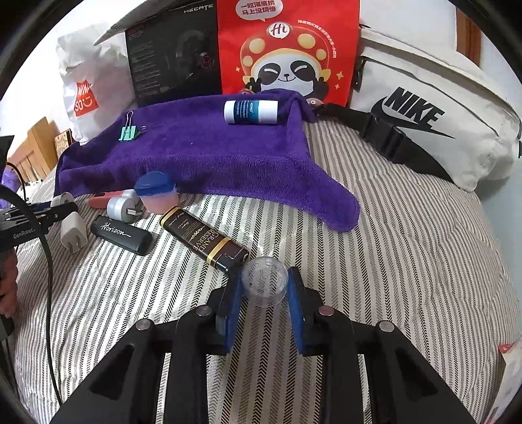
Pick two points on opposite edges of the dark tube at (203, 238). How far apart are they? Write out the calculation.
Actual size ≈ 2.2 cm
Edge pixels: (194, 253), (211, 227)
Apparent size = √((211 - 194)² + (253 - 227)²) = 31 px
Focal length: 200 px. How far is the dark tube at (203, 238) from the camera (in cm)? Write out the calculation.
Depth = focal length · actual size / apparent size = 200 · 2.2 / 31 = 14.2 cm
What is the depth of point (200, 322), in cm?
6.7
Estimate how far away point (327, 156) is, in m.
0.222
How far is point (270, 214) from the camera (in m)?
0.160
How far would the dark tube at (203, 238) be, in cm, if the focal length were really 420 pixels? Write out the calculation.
Depth = focal length · actual size / apparent size = 420 · 2.2 / 31 = 29.8 cm
